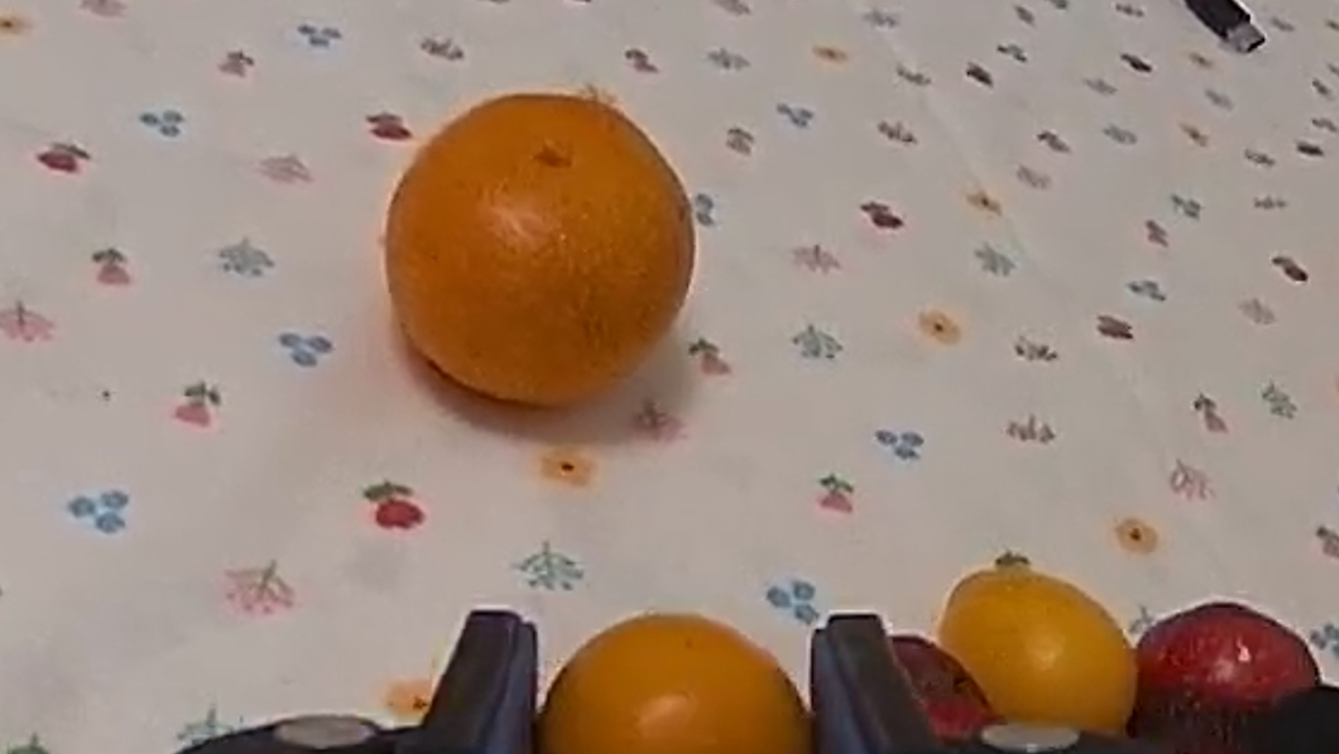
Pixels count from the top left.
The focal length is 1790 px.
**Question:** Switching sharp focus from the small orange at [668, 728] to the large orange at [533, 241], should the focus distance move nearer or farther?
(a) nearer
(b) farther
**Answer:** b

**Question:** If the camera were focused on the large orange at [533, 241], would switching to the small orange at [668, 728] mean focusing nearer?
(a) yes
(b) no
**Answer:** a

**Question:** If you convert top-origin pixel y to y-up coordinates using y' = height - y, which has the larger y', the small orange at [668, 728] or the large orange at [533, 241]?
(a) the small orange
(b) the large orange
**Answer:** b

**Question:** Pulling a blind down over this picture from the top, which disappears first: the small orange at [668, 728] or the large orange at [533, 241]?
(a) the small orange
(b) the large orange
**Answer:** b

